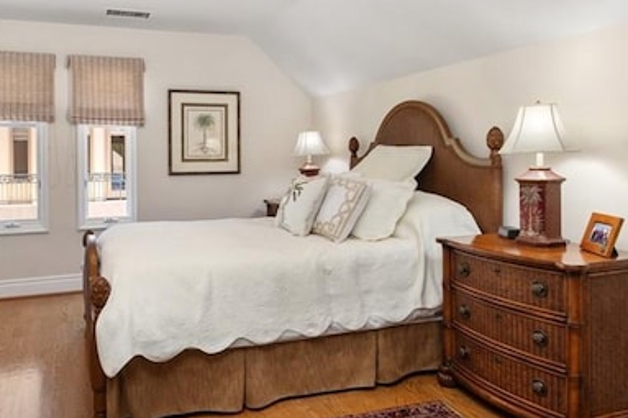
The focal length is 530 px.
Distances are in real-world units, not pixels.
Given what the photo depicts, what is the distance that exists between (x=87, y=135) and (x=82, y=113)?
8.5 inches

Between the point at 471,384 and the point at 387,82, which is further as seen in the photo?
the point at 387,82

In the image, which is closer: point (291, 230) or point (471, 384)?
point (471, 384)

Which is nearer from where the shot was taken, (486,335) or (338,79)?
(486,335)

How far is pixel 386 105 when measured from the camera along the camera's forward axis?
177 inches

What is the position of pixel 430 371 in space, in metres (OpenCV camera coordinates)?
(0.65, 0.92, 3.13)

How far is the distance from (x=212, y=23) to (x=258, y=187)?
1689mm

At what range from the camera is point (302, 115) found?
5.66 m

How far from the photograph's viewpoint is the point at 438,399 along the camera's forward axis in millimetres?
2806

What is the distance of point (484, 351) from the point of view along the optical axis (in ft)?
8.82

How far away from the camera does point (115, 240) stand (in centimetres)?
304

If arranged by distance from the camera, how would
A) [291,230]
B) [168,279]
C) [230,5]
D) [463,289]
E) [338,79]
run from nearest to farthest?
[168,279] → [463,289] → [291,230] → [230,5] → [338,79]

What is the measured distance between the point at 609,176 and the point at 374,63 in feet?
6.93

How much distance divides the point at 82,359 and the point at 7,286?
188 cm

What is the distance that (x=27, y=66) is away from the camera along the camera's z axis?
14.4 ft

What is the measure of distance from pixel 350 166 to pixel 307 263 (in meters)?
2.28

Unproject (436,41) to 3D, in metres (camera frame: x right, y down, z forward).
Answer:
(0.82, -1.13, 3.63)

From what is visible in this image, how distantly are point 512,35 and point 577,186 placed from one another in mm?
948

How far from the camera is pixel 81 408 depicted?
252 centimetres

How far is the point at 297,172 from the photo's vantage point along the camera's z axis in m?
5.66

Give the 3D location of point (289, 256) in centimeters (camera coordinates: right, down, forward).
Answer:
(-13, 24, 272)

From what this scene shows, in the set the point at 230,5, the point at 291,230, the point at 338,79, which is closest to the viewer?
the point at 291,230

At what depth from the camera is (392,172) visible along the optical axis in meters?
3.84
